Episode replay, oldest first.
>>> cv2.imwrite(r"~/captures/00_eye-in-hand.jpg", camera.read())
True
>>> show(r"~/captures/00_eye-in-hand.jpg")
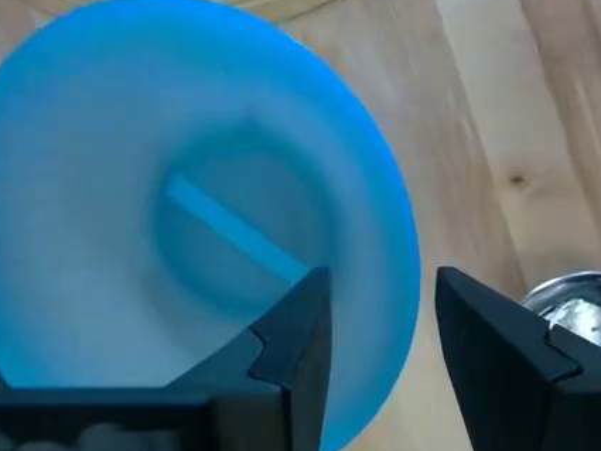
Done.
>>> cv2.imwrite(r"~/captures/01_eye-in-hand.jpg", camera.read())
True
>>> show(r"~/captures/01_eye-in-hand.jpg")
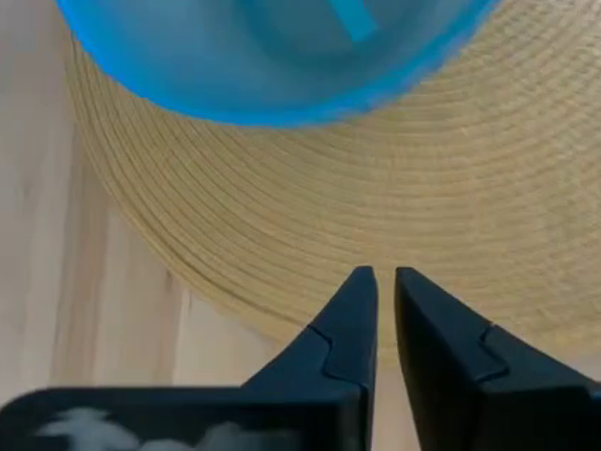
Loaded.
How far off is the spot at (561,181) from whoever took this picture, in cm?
16.0 centimeters
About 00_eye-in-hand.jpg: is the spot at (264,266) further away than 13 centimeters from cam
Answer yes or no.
yes
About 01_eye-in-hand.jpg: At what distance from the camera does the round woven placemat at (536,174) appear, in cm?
16.4 centimeters
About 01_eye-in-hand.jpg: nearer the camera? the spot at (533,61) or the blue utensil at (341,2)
the spot at (533,61)
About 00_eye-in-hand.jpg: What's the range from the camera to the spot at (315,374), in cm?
8.0 centimeters
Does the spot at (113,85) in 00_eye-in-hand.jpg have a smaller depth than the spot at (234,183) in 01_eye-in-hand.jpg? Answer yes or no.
yes
